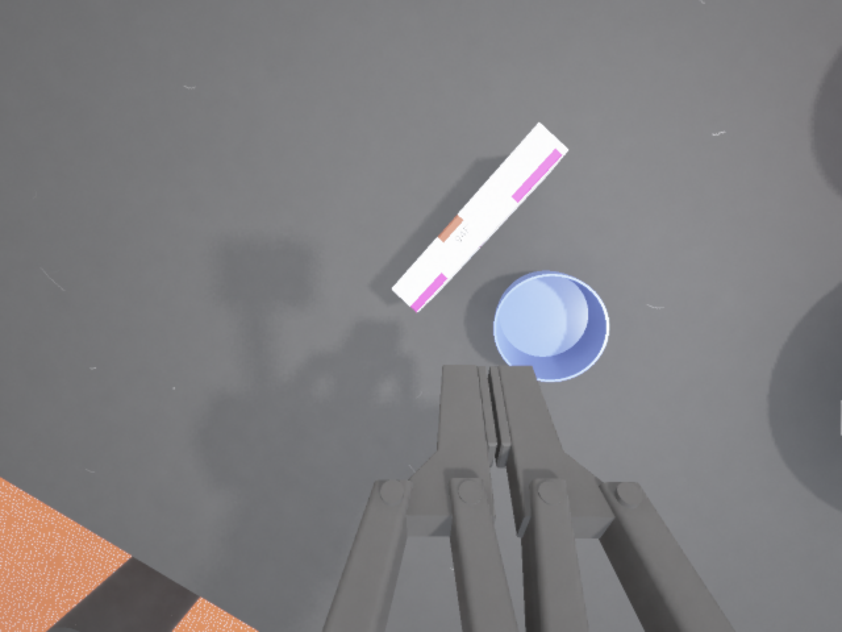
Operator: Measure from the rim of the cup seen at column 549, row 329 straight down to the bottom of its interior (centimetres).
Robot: 4 centimeters.
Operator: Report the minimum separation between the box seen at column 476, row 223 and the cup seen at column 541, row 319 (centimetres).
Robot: 3 centimeters.
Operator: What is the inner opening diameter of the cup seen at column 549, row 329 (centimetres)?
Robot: 5 centimeters.
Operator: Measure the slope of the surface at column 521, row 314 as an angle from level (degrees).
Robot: 0 deg.
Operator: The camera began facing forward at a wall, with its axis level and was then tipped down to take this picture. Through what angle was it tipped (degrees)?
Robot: 74 deg.
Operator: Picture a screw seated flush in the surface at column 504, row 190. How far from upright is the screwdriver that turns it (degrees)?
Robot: 0 deg.
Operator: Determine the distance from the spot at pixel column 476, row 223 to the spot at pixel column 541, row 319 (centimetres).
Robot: 9 centimeters.
